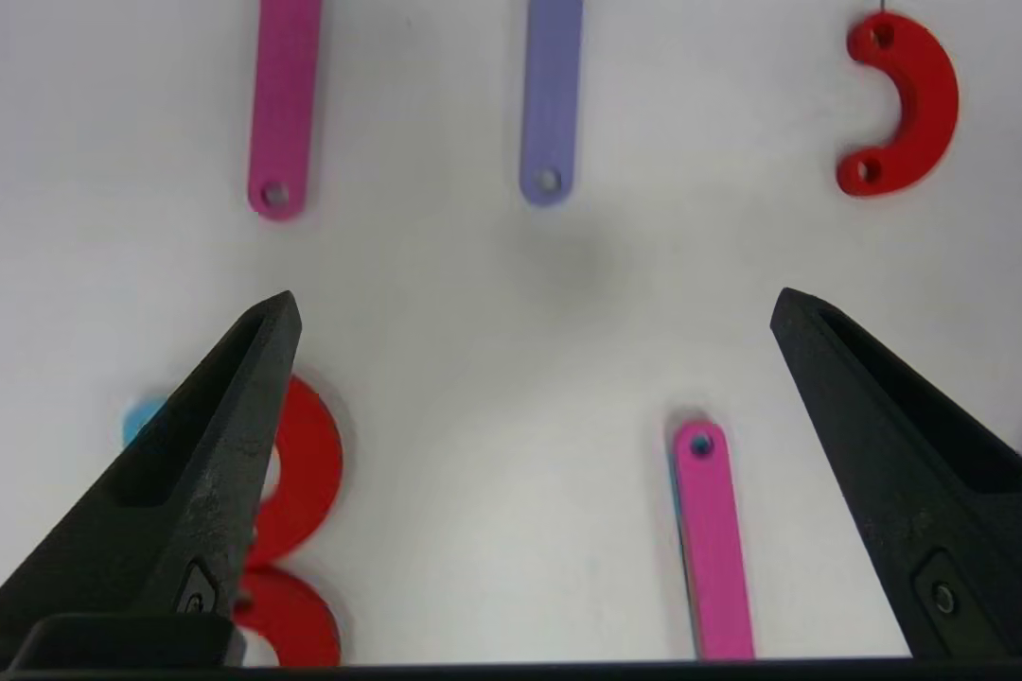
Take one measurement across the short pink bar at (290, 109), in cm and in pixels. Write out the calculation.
True size ~ 1.9 cm
Opposite edges: (253, 107), (312, 111)
Size in the image = sqrt((312 - 253)**2 + (111 - 107)**2) = 59 px
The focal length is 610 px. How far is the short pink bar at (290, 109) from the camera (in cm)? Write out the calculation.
Depth = focal length * true size / size in the image = 610 * 1.9 / 59 = 19.6 cm
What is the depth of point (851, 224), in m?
0.24
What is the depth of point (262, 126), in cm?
19.8
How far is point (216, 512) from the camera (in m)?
0.08
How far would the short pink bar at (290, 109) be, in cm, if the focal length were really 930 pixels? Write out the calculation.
Depth = focal length * true size / size in the image = 930 * 1.9 / 59 = 29.9 cm
